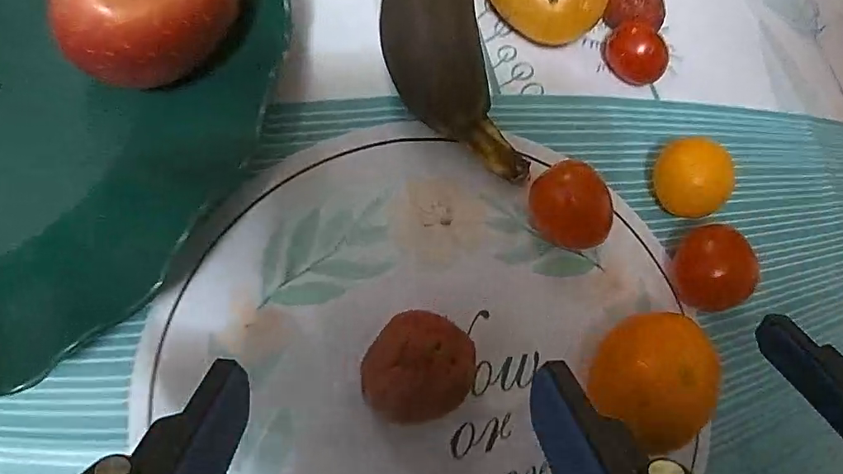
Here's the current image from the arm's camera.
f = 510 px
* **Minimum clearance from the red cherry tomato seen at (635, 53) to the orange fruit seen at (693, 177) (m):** 0.03
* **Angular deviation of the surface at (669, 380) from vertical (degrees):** 75
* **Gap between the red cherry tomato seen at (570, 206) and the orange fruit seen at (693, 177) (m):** 0.03
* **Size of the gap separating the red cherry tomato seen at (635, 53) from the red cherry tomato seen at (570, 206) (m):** 0.07
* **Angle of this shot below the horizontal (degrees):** 69
